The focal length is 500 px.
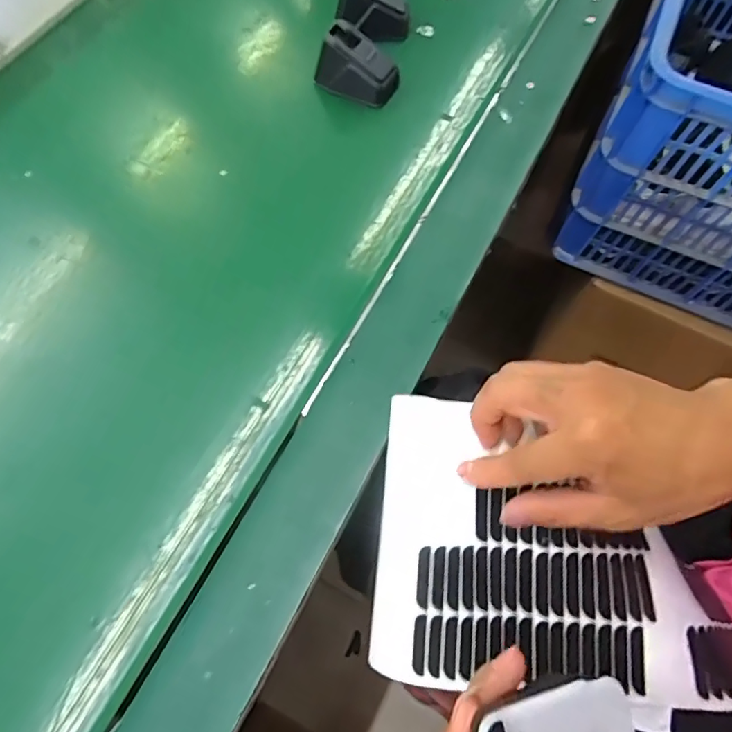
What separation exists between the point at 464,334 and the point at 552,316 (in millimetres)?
179

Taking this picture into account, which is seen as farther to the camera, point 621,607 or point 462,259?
point 462,259

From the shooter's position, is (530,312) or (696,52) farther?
(530,312)

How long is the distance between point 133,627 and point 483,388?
0.229 meters

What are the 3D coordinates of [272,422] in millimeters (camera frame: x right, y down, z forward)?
(-60, 35, 315)

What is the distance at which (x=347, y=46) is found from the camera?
1.306 feet

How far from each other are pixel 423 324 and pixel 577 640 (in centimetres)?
20.9

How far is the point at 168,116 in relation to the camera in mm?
1151

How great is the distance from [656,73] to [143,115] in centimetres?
108.9

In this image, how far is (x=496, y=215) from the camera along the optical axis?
37.2 cm

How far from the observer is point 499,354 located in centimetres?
100.8

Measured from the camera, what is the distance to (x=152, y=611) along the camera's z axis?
27.2 centimetres

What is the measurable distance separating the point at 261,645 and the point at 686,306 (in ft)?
2.587

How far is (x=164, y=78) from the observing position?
105.9cm

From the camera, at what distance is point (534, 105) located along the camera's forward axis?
0.412 meters

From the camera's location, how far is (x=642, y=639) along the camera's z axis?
0.297m

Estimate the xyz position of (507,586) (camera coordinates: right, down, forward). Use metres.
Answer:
(0.084, 0.131, 0.304)

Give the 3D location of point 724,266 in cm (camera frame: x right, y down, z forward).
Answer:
(44.7, -12.5, 63.1)

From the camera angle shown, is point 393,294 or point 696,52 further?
point 696,52

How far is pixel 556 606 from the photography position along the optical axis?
30.1cm

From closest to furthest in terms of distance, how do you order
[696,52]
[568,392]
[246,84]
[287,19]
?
[568,392] → [696,52] → [287,19] → [246,84]

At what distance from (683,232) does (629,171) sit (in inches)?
4.59

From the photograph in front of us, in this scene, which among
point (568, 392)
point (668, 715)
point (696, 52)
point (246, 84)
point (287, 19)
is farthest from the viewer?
point (246, 84)
